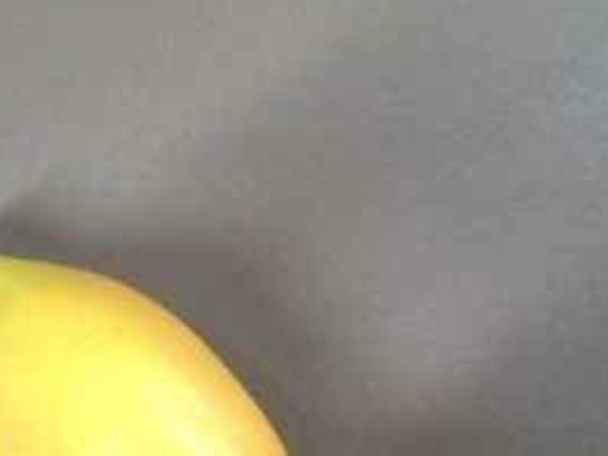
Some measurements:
Between the surface at <475, 404> and the surface at <31, 233>, how far is it?
A. 4 inches
B. 3 inches
A.

Work out how far the surface at <229, 77> is from the camera's viewpoint.
A. 4 inches
B. 7 inches
B.

I want to know how far the surface at <120, 351> is from the camera.
A. 9 inches
B. 5 inches
B.

